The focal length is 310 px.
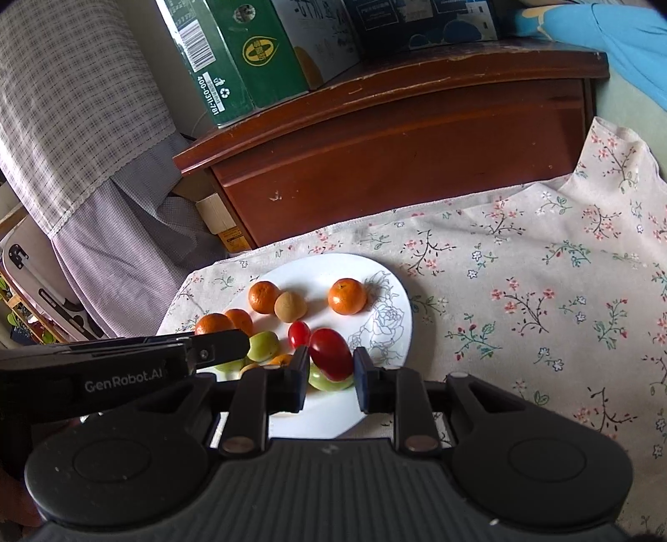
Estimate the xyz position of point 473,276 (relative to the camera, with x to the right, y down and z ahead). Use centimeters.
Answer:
(12.8, -0.4, 25.4)

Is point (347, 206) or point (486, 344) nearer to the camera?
point (486, 344)

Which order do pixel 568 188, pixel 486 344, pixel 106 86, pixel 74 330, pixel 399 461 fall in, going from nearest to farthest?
1. pixel 399 461
2. pixel 486 344
3. pixel 568 188
4. pixel 106 86
5. pixel 74 330

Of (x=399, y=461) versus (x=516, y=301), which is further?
(x=516, y=301)

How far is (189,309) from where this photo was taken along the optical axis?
1.248 ft

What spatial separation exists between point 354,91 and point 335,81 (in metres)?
0.031

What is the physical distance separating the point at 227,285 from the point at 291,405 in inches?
12.54

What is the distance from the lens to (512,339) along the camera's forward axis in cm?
20.0

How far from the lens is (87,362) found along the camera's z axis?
0.077 metres

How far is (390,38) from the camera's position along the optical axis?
0.392 m

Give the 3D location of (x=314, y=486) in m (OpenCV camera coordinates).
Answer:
(-0.003, 0.036, 0.046)

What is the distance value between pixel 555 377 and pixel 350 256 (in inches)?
8.70

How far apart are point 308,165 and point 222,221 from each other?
278 millimetres

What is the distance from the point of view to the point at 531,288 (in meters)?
0.219

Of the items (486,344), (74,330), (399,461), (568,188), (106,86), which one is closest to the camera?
(399,461)

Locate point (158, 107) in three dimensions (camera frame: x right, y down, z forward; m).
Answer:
(-0.363, -0.367, 0.511)

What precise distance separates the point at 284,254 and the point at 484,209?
0.242 meters

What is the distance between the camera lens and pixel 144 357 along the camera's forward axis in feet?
0.322

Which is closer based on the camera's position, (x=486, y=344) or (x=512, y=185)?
(x=486, y=344)

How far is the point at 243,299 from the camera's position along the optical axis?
33.3cm

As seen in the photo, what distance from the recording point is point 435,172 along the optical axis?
305mm

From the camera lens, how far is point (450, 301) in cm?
24.6

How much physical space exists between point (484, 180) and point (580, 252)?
0.136 metres
